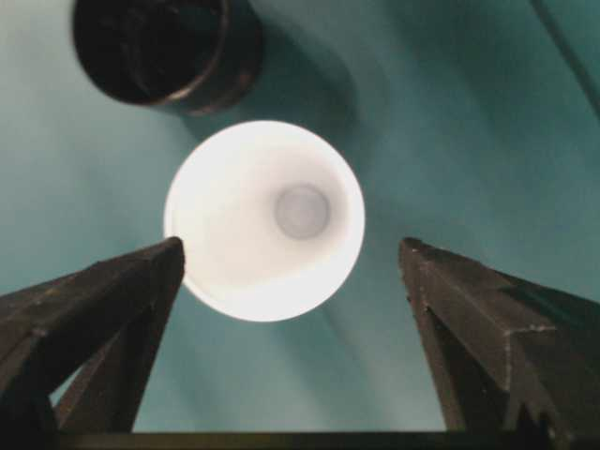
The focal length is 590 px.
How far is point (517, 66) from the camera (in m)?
0.27
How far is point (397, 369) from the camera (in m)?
0.30
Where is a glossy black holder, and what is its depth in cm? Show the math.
Location: (173, 55)
Endpoints: (78, 57), (262, 57)
Apparent span = 262 - 78 = 184 px
True span ≈ 8.7 cm
Depth = focal length × true span / apparent span = 590 × 8.7 / 184 = 27.9 cm
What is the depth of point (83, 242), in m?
0.33
